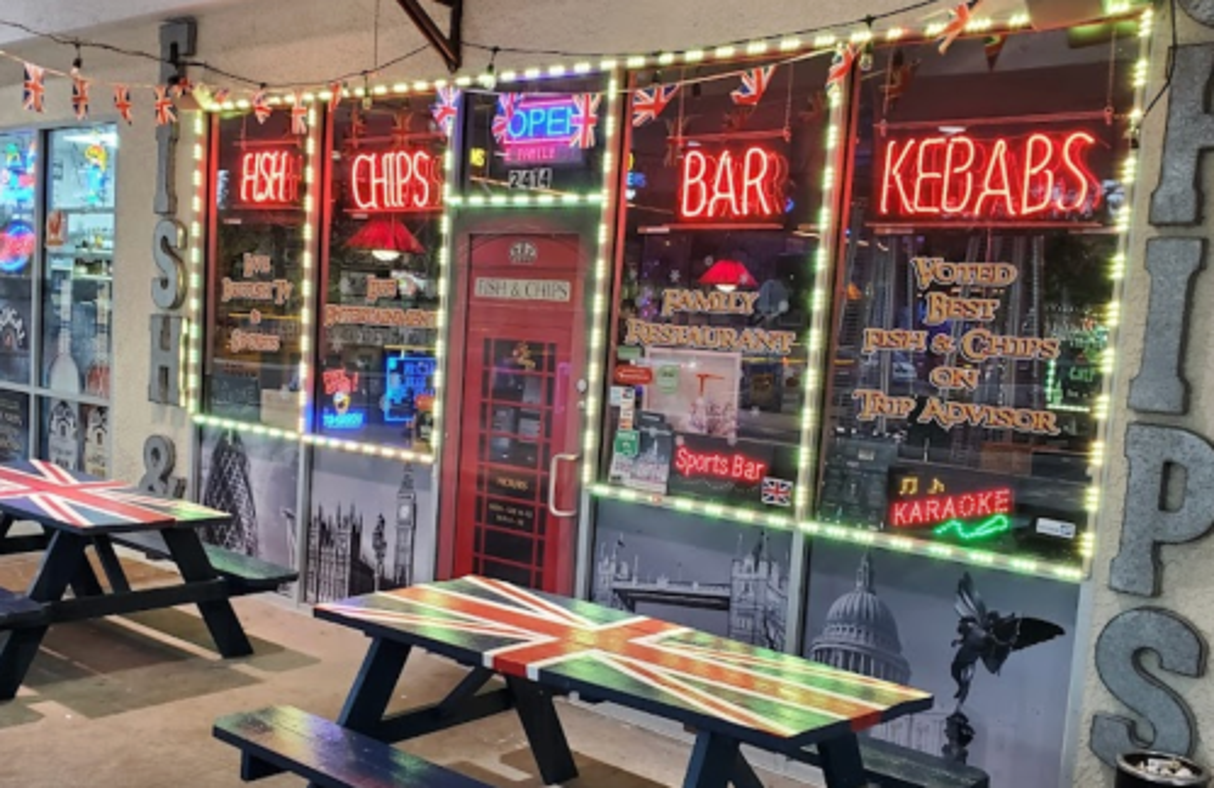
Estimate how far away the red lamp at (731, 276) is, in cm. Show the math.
Edges: (699, 280), (756, 281)
Actual span ≈ 23.4 cm
Span in pixels = √((756 - 699)² + (281 - 280)²) = 57 px
Focal length ≈ 1150 px
Distance from the camera = focal length · actual span / span in pixels = 1150 · 23.4 / 57 = 472.1 cm
